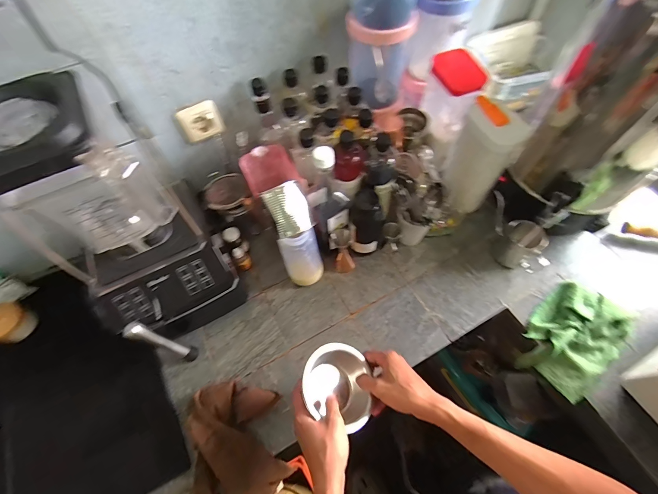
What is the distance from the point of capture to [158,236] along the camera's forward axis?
54.7 cm

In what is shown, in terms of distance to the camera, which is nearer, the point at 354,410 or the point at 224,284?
the point at 354,410

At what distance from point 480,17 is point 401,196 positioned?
479mm

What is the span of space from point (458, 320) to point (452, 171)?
14.53 inches

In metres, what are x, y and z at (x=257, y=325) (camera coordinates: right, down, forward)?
(-0.157, 0.173, 0.682)

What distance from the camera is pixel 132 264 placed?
539mm

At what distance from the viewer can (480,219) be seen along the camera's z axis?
785 millimetres

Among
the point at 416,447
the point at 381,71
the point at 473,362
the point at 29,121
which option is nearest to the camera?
the point at 29,121

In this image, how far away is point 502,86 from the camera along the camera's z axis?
875 millimetres

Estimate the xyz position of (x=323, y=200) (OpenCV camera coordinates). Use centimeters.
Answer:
(-1.0, -9.0, 59.9)

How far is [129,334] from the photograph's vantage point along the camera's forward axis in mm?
479

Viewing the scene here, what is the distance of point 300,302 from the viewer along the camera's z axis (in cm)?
70.6

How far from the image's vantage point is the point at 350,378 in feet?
1.77

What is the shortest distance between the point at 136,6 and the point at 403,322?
72.8 centimetres

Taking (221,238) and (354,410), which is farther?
(221,238)

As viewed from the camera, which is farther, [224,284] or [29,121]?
[224,284]

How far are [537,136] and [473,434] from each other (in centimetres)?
63.8

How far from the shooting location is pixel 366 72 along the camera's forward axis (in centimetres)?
70.8

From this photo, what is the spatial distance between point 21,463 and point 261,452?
0.47m

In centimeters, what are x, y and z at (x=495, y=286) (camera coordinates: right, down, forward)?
(37.5, 8.9, 70.2)

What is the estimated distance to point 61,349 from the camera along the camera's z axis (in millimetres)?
737

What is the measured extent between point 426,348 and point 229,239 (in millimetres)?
481

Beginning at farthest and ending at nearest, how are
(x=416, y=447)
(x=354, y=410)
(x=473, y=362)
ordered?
(x=416, y=447) → (x=473, y=362) → (x=354, y=410)
